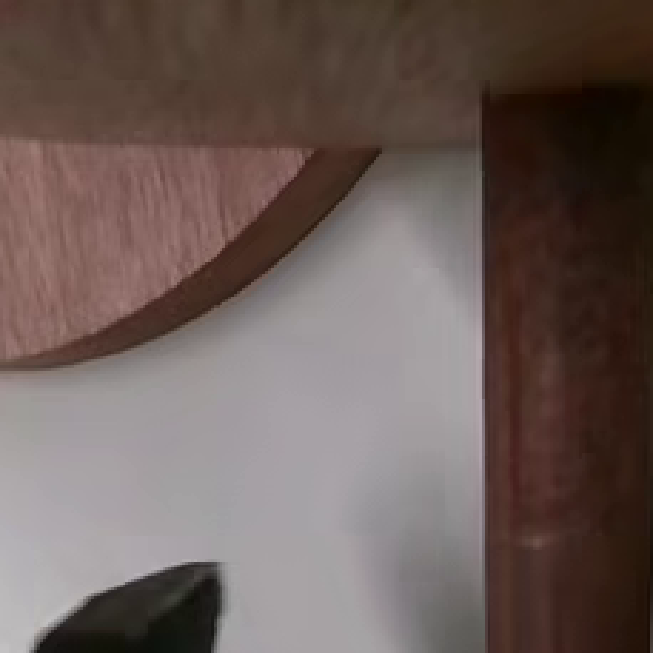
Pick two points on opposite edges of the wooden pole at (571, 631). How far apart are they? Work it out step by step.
Real size ≈ 1.2 cm
Edges: (489, 631), (651, 631)
Size in the image = 651 − 489 = 162 px
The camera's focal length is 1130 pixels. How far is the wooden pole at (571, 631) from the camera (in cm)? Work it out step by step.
Depth = focal length × real size / size in the image = 1130 × 1.2 / 162 = 8.4 cm
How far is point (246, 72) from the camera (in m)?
0.063
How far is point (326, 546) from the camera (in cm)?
13.5
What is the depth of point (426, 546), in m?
0.129
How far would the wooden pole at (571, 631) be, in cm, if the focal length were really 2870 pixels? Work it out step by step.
Depth = focal length × real size / size in the image = 2870 × 1.2 / 162 = 21.3 cm
